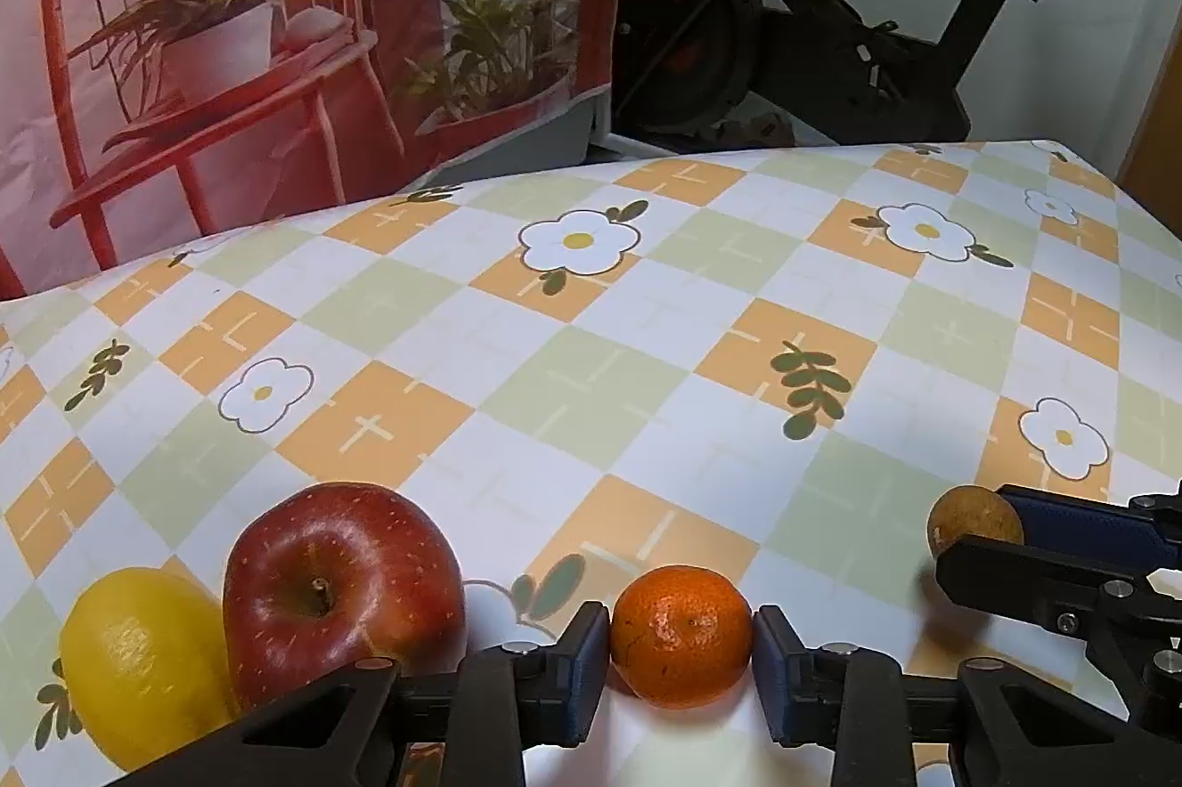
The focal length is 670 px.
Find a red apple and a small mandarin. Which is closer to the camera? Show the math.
Red apple: at (341, 573), depth ≈ 12.8 cm
Small mandarin: at (682, 621), depth ≈ 15.7 cm
Comparison: 12.8 < 15.7
Answer: red apple
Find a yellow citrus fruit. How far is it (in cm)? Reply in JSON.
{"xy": [143, 637], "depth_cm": 11.8}
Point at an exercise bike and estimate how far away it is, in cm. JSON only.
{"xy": [702, 43], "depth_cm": 105.7}
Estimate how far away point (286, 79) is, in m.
0.587
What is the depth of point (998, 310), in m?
0.284
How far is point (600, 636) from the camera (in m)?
0.145
